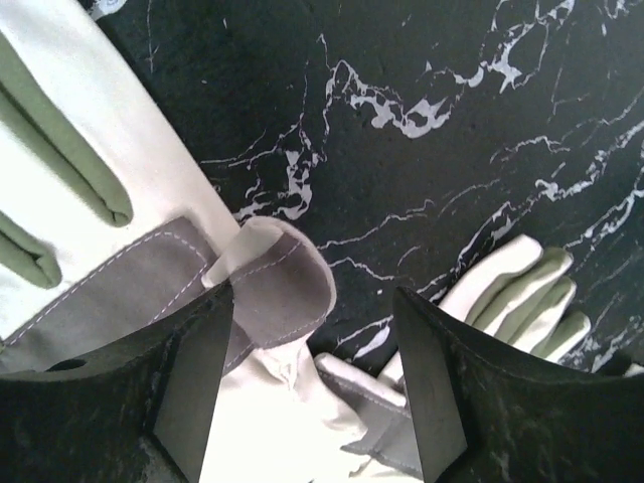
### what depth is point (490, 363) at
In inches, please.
3.0 inches.

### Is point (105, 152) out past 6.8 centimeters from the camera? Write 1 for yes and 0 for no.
1

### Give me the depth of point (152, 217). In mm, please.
160 millimeters.

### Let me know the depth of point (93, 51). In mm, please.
130 millimeters.

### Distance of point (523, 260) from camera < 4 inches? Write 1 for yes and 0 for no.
0

